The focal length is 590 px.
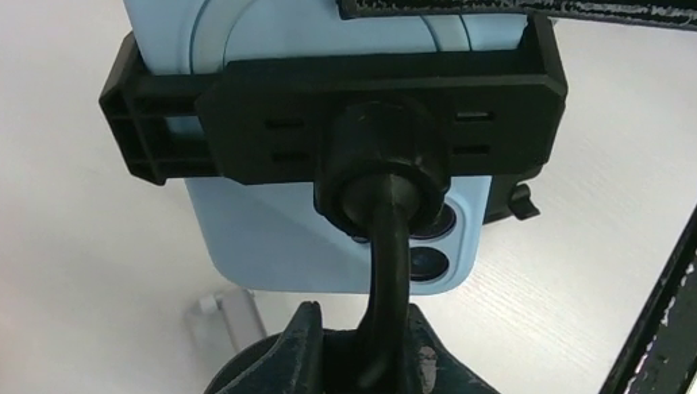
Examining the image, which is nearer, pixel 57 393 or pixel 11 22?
pixel 57 393

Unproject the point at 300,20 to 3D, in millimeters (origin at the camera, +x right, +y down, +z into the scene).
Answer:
(-9, -32, 111)

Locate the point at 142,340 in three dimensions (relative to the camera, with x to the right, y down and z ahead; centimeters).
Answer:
(-13.5, 9.5, 38.1)

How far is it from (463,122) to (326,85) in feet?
0.089

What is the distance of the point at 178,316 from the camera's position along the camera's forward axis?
1.272 ft

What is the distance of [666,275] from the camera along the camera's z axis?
45.5 centimetres

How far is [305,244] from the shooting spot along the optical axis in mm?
157

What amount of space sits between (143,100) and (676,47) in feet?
1.655

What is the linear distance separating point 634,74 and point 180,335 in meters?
0.410

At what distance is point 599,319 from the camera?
0.438m

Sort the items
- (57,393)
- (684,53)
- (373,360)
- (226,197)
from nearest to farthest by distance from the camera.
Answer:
(373,360)
(226,197)
(57,393)
(684,53)

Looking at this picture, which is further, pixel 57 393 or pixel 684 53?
pixel 684 53

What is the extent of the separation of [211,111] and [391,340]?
5.6cm

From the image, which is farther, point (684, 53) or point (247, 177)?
point (684, 53)

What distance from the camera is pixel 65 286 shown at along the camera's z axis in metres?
0.380

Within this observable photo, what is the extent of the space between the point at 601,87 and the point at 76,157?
400mm

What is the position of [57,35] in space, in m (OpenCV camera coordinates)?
(-0.197, -0.108, 0.410)

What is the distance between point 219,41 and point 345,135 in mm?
31

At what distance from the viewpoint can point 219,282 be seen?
0.396m

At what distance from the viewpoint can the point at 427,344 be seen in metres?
0.107

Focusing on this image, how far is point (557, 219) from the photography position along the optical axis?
1.467ft

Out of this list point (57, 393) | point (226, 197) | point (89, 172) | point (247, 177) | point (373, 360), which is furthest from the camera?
point (89, 172)

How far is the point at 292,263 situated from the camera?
6.38 inches
